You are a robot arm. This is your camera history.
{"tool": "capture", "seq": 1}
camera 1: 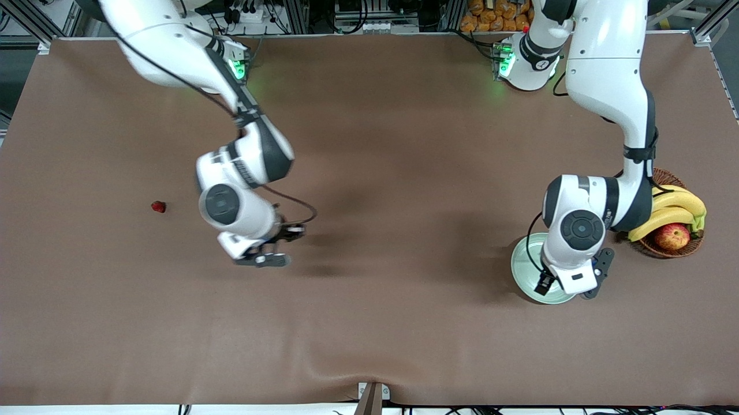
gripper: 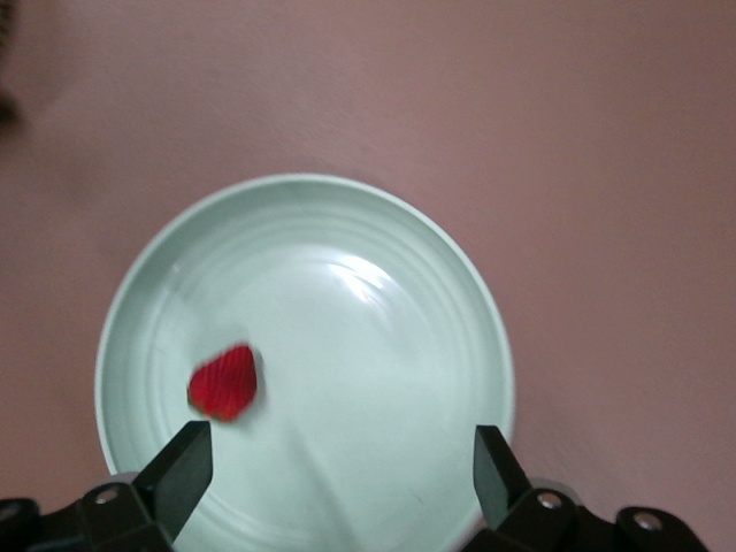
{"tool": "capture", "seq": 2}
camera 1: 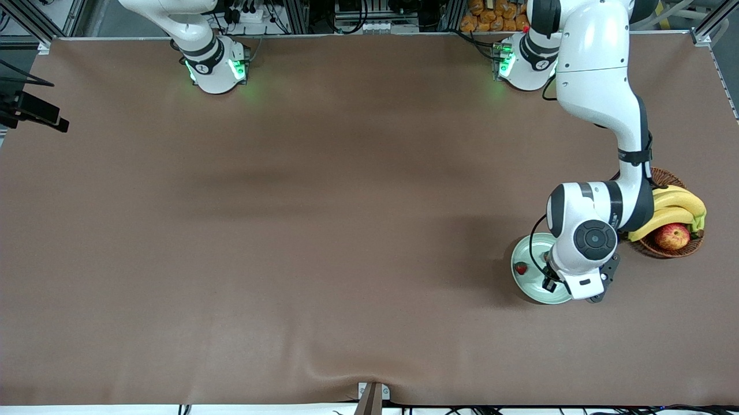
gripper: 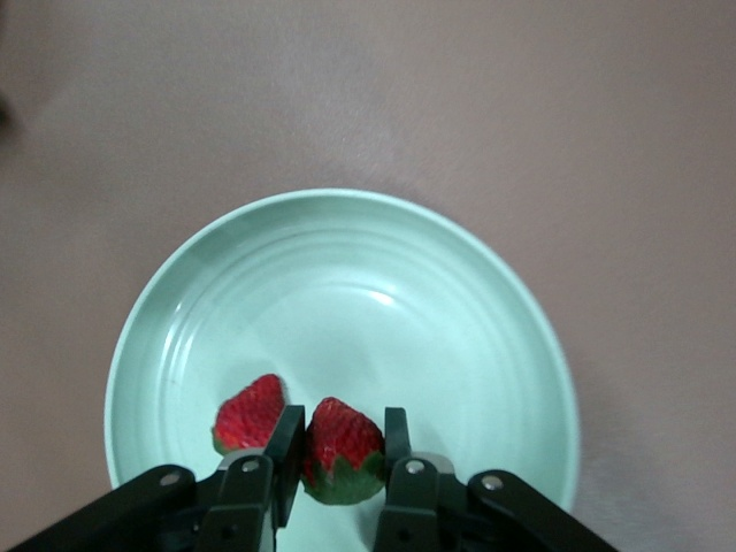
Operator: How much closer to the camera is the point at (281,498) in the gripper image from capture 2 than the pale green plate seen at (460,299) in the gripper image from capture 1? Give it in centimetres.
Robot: 9.0 centimeters.
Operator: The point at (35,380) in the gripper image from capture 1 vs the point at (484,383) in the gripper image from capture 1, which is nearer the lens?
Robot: The point at (484,383) in the gripper image from capture 1.
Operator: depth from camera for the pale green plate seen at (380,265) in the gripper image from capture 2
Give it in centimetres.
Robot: 20.1 centimeters.
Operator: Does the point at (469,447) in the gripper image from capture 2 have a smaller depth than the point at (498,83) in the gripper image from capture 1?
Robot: Yes.
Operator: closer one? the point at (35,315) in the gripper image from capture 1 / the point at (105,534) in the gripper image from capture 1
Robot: The point at (105,534) in the gripper image from capture 1.
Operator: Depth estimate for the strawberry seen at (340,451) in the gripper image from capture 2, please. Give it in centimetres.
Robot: 13.8 centimeters.
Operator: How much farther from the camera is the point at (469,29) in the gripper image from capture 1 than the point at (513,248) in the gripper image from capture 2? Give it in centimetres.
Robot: 3.9 centimeters.
